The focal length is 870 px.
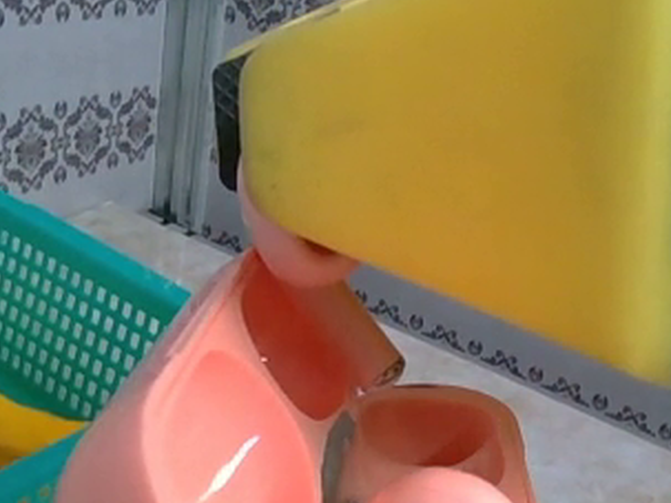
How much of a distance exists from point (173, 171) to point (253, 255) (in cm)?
78.5

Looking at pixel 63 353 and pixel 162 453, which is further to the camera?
pixel 63 353

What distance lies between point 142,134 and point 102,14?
124 mm

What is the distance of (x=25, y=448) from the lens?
429 mm

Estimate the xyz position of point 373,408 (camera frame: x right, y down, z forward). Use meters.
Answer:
(0.004, 0.015, 0.084)

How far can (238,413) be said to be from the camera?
69mm

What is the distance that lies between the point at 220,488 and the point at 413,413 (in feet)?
0.084

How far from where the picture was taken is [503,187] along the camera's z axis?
6.5 cm

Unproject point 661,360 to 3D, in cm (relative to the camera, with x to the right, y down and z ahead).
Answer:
(2.5, 0.8, 6.3)

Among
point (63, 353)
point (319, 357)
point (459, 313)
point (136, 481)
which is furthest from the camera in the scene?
point (459, 313)

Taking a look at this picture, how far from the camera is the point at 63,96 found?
2.398 ft

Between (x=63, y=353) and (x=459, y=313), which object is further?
(x=459, y=313)

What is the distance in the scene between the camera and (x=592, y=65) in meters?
0.060

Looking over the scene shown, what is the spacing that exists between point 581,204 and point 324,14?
0.028 metres

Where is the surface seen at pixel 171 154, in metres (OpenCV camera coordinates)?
(-0.151, -0.090, 0.847)

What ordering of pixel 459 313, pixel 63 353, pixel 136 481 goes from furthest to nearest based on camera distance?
pixel 459 313 → pixel 63 353 → pixel 136 481

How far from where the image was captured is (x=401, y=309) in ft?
2.596

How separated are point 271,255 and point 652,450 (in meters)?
0.586

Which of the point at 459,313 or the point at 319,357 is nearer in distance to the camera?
the point at 319,357

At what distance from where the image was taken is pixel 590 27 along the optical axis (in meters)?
0.060

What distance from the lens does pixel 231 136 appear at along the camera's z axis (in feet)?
0.314

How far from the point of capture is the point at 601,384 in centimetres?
70.8
